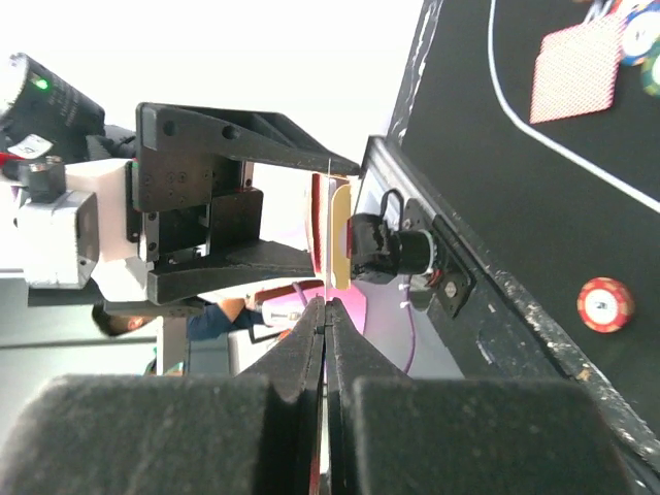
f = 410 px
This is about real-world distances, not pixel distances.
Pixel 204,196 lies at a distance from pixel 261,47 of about 47.5 centimetres.
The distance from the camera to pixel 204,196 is 26.2 centimetres.
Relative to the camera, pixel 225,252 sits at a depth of 28.0 centimetres.
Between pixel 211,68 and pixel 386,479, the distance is 71.3 centimetres.
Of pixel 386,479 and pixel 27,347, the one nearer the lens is pixel 386,479.
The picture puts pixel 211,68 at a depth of 64.2 centimetres.
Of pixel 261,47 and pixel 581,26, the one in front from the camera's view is pixel 581,26.
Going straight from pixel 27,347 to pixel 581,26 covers 336.2 centimetres.
